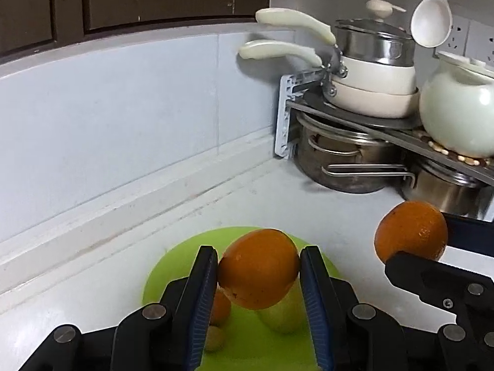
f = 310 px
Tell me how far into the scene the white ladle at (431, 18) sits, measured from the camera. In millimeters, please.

about 391 millimeters

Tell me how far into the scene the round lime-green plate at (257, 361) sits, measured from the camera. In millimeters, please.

about 252 millimeters

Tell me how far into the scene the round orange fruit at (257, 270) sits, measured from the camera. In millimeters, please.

about 112 millimeters

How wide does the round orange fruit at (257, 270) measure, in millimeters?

about 34 millimeters

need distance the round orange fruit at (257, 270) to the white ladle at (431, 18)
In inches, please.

about 19.3 inches

